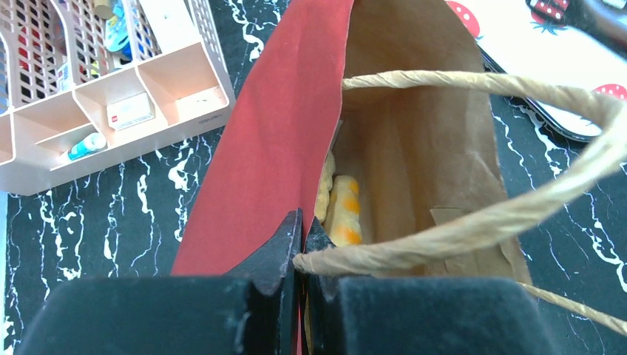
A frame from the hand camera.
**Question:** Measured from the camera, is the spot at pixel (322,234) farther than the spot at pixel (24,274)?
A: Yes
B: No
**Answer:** B

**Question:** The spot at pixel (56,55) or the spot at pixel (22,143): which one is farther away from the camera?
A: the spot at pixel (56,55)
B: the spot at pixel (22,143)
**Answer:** A

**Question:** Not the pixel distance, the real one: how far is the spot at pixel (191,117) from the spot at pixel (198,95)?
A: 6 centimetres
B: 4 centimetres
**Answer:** A

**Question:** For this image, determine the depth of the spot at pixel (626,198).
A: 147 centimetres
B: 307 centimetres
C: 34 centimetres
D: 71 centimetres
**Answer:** C

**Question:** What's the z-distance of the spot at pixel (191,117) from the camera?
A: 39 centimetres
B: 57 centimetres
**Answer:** A

